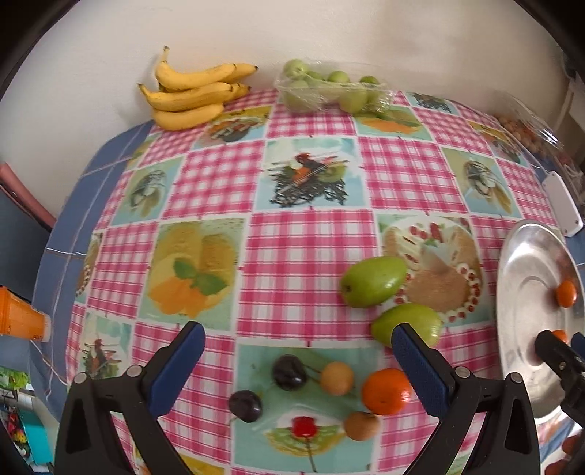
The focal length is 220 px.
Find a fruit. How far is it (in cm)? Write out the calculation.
Pixel: (374, 279)
Endpoints: (366, 259), (382, 302)
Apparent span = sqrt((382 - 366)^2 + (302 - 259)^2) = 46 px
Actual span: about 3.4 cm
Distance from the camera = focal length * actual span / apparent span = 220 * 3.4 / 46 = 16.3 cm
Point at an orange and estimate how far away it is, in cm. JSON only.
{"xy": [387, 390], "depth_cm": 12.3}
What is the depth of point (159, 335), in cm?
18.4
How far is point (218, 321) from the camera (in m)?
0.186
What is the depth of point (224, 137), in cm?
29.5
